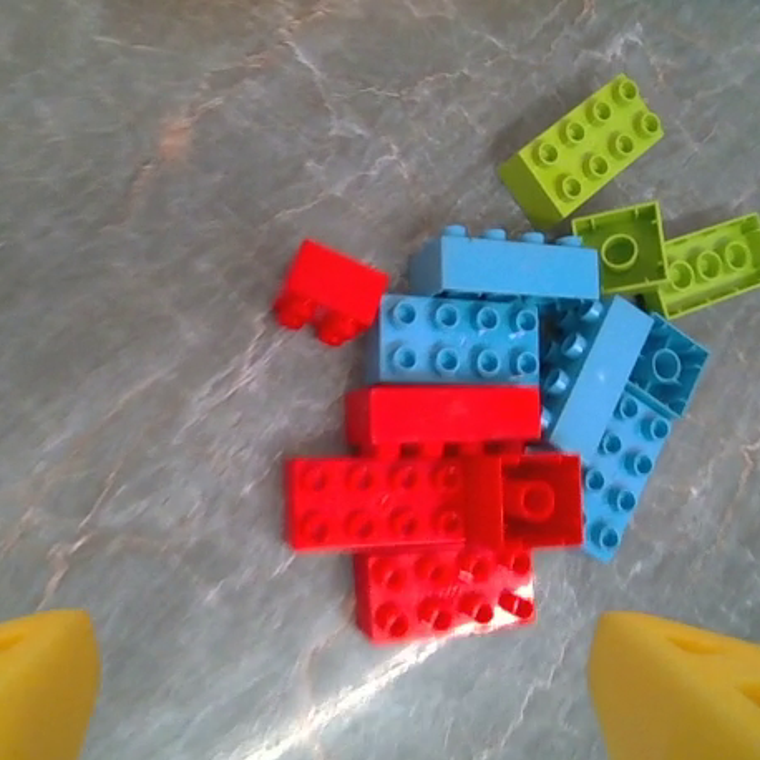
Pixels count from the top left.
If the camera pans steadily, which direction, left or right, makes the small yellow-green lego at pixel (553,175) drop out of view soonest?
Left
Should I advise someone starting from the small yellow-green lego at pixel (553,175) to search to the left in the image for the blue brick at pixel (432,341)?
Yes
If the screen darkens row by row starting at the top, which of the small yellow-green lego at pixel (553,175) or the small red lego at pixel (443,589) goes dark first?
The small yellow-green lego
